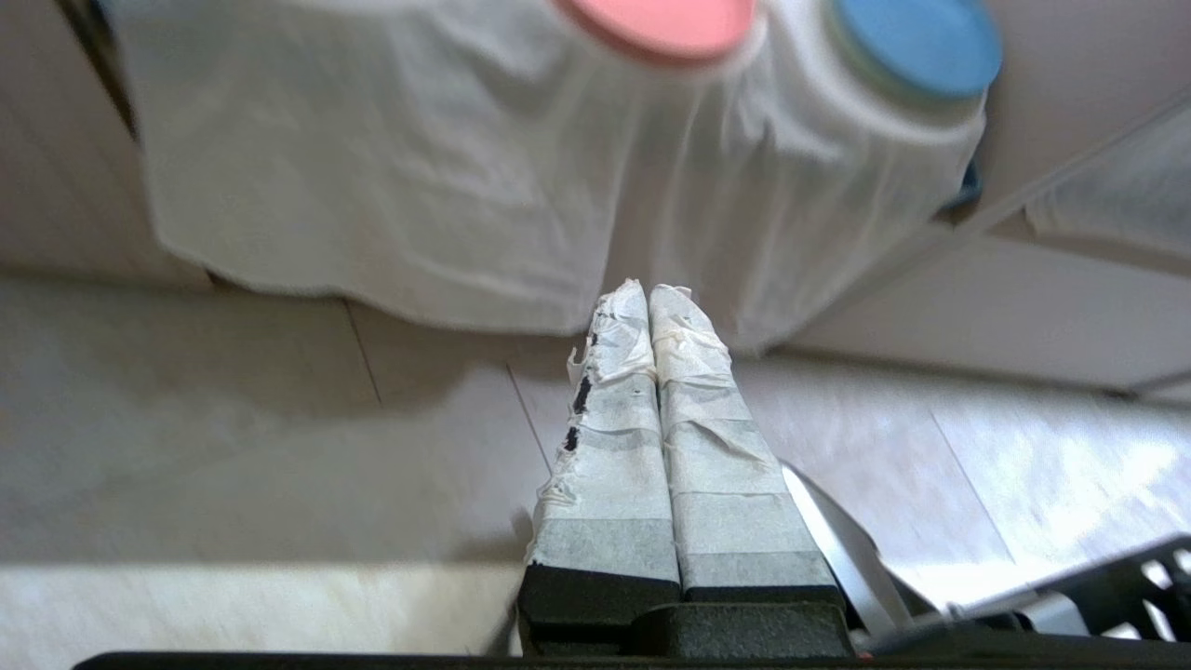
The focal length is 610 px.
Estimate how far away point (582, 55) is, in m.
0.482
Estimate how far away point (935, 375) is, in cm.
111.3
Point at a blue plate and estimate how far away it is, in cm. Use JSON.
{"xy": [928, 38], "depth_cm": 62.3}
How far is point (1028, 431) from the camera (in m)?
1.135
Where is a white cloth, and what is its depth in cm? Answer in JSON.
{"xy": [415, 154], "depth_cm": 48.0}
